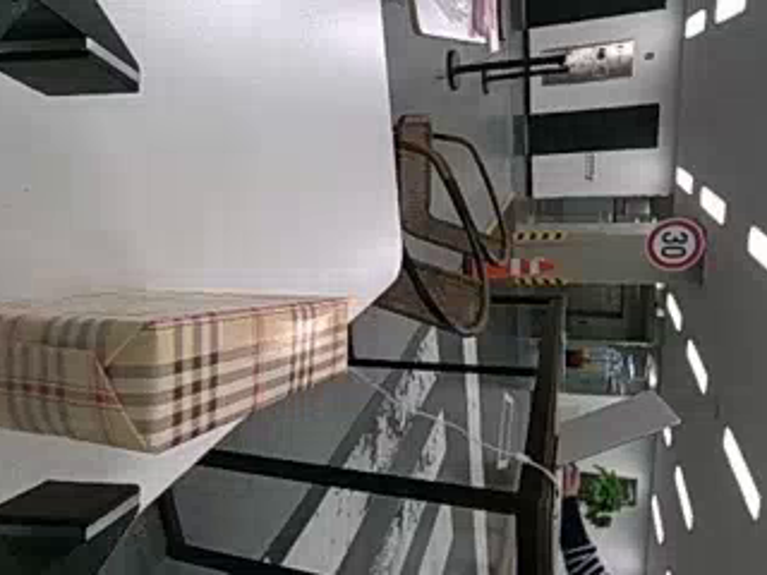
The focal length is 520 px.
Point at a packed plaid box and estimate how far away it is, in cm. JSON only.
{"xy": [125, 370], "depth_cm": 11.7}
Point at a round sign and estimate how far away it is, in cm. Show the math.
Pixel: (677, 240)
Endpoints: (648, 244), (705, 244)
Apparent size = 705 - 648 = 57 px
Actual size: about 45.6 cm
Depth = focal length * actual size / apparent size = 520 * 45.6 / 57 = 416.0 cm
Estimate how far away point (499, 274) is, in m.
4.75
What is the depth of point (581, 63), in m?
9.19
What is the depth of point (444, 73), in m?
4.28
